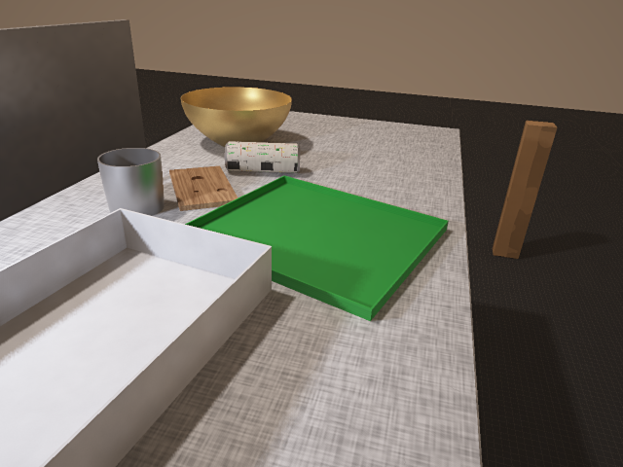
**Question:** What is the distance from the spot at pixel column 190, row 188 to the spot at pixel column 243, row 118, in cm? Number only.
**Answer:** 20.1

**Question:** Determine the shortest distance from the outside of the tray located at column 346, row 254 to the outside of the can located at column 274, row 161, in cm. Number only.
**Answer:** 3.3

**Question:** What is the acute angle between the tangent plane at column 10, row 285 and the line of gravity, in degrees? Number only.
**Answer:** 0

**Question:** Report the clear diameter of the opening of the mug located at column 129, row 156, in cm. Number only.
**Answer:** 8.0

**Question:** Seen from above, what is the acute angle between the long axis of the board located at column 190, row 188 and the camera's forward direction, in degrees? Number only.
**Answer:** 22

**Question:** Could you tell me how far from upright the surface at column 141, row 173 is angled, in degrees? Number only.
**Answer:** 1

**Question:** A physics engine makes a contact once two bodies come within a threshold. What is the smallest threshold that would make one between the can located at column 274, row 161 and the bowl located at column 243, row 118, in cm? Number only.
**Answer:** 4.8

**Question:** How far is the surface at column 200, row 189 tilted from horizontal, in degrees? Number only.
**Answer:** 1

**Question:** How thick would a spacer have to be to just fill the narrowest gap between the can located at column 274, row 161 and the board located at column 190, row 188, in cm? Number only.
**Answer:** 0.7

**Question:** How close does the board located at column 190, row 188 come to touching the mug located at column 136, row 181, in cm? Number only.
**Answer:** 2.0

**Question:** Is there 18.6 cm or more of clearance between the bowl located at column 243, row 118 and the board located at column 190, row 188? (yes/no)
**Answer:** no

